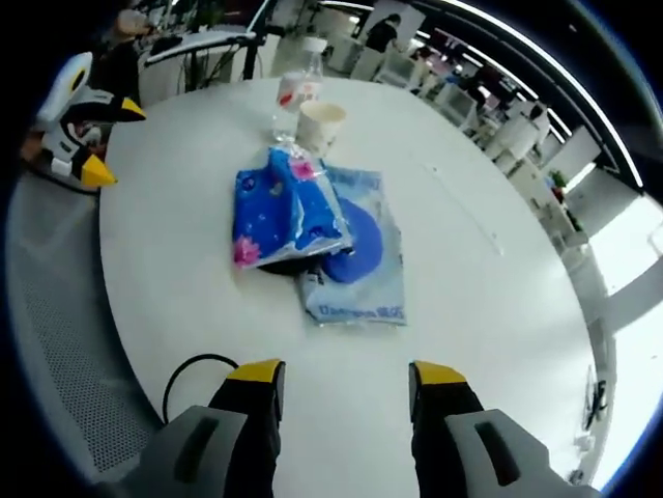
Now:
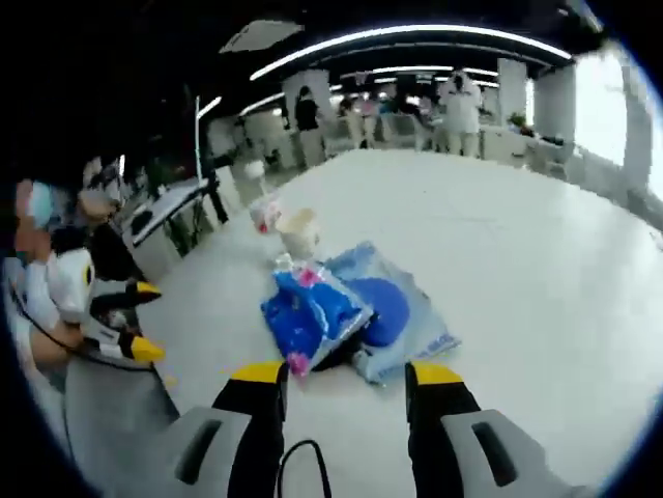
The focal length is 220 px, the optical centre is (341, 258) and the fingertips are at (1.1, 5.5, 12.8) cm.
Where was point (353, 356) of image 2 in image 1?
[303, 274]
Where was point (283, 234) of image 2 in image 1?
[302, 116]
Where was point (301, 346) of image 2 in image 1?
[259, 237]
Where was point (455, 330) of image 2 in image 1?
[409, 308]
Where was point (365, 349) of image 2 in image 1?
[319, 274]
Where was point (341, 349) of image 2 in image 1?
[296, 261]
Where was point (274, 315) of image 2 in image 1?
[246, 189]
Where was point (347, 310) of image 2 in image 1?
[326, 227]
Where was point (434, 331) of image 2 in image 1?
[391, 298]
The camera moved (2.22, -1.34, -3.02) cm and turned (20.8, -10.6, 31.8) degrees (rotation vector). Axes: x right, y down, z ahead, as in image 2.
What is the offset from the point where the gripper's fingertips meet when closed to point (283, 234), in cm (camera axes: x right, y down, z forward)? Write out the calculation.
In image 1: (302, 116)
Lens distortion: too large to triangulate
Estimated depth ≈ 32.0 cm
Right of the camera ≈ -8.8 cm
Down from the camera ≈ -3.5 cm
From the fingertips = (right, down, depth) - fingertips = (-8.8, -3.5, 32.0) - (1.1, 5.5, 12.8) = (-9.9, -9.0, 19.2) cm
Between the fingers? no
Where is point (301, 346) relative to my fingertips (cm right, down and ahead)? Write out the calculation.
In image 1: (259, 237)
Lens distortion: small
Without the rotation = (259, 237) rotated by (-20.8, 10.6, -31.8) degrees = (321, 350)
Parallax in x = 321 - 301 = 20 px
Pixels from centre = 321 - 341 = -20 px
Depth = (focal length · move right - pixels from centre · move ahead) / parallax = (220 · 2.22 - (-20) · (-3.02)) / 20 = (488.4 - 60.4) / 20 = 428 / 20 = 21.4 cm
Right of the camera ≈ -4.2 cm
Down from the camera ≈ 9.2 cm
From the fingertips = (right, down, depth) - fingertips = (-4.2, 9.2, 21.4) - (1.1, 5.5, 12.8) = (-5.3, 3.7, 8.6) cm
Between the fingers? no
